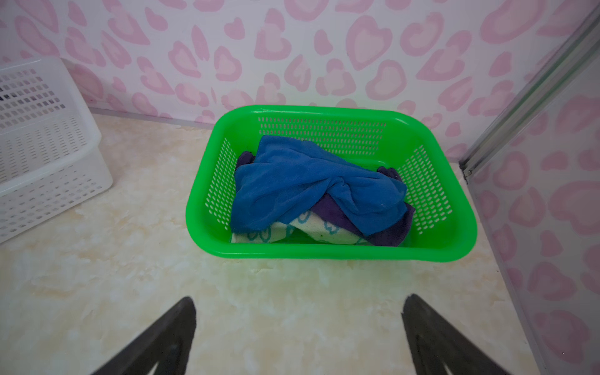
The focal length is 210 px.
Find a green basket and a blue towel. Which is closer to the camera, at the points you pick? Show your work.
Green basket: at (324, 255), depth ≈ 24.3 cm
Blue towel: at (308, 182), depth ≈ 31.0 cm
Comparison: 24.3 < 31.0
Closer: green basket
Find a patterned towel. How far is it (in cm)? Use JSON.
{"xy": [311, 228], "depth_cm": 30.8}
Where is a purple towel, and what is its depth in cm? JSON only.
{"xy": [389, 235], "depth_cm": 32.5}
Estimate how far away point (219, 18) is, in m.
0.359
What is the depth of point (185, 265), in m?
0.321
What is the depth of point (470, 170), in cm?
48.2
